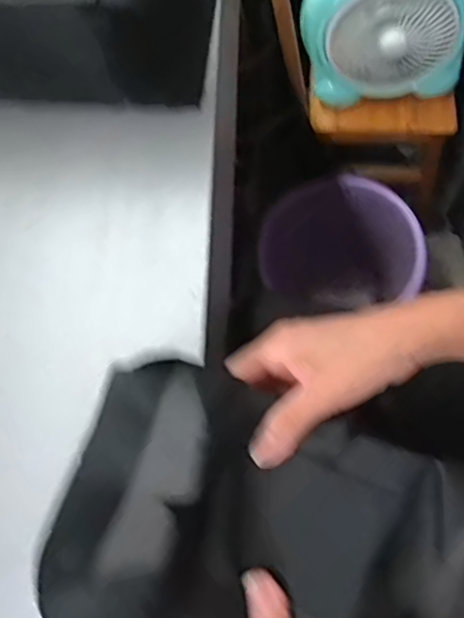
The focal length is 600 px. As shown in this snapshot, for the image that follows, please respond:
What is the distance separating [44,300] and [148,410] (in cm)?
17.7

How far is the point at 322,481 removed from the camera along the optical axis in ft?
1.312

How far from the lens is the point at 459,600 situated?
400 mm

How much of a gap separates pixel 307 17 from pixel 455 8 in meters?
0.194

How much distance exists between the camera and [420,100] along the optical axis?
0.840 meters

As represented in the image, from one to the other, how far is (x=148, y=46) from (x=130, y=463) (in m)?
0.316

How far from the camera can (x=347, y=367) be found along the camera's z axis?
1.259 ft

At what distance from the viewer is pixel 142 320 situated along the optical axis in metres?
0.522

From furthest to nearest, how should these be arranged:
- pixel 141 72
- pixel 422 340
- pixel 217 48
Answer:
pixel 217 48
pixel 141 72
pixel 422 340

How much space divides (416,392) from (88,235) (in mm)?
314

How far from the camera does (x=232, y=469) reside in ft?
1.324

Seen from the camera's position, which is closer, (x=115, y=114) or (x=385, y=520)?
(x=385, y=520)

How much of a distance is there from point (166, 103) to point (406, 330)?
315mm

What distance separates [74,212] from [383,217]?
614 mm

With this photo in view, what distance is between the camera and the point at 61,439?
20.15 inches

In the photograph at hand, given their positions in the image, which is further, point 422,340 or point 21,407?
point 21,407

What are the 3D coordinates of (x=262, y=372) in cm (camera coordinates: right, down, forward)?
(2.2, 4.0, 41.3)

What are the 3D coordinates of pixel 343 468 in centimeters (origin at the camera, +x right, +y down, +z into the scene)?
(7.3, 9.9, 39.8)

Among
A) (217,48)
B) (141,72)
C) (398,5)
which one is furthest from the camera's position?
(398,5)

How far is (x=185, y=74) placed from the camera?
0.533 meters

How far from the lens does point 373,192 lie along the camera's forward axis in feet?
3.241

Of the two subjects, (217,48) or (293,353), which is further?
(217,48)

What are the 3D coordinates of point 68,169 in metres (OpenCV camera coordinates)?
(-0.144, -0.128, 0.558)
